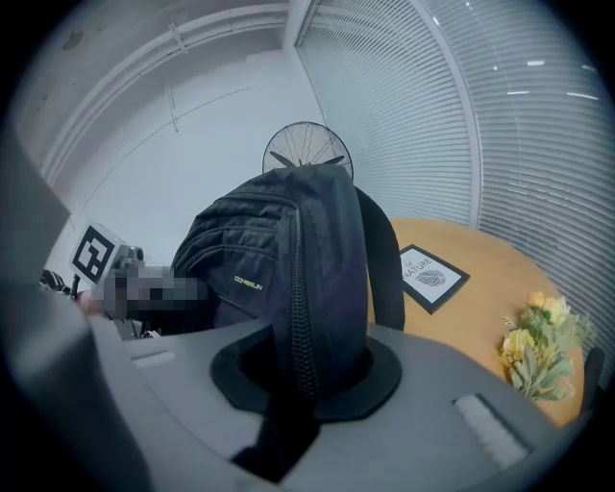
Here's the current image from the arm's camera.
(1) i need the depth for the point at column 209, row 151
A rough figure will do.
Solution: 107 centimetres
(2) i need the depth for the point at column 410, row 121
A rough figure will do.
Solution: 47 centimetres
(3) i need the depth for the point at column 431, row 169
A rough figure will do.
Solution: 50 centimetres
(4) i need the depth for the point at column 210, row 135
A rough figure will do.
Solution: 102 centimetres
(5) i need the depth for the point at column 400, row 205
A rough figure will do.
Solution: 79 centimetres
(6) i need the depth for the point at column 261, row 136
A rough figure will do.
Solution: 112 centimetres
